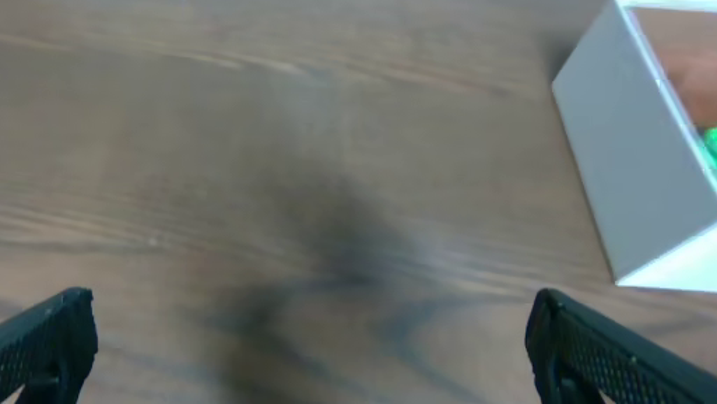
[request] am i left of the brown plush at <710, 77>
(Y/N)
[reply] Y
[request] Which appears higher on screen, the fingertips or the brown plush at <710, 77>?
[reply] the brown plush at <710, 77>
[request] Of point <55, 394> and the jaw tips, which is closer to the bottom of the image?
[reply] point <55, 394>
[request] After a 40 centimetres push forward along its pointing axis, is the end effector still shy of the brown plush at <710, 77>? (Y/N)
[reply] N
